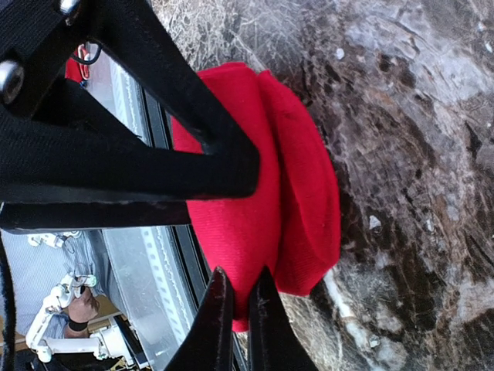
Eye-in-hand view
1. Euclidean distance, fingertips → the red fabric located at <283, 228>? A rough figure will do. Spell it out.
two centimetres
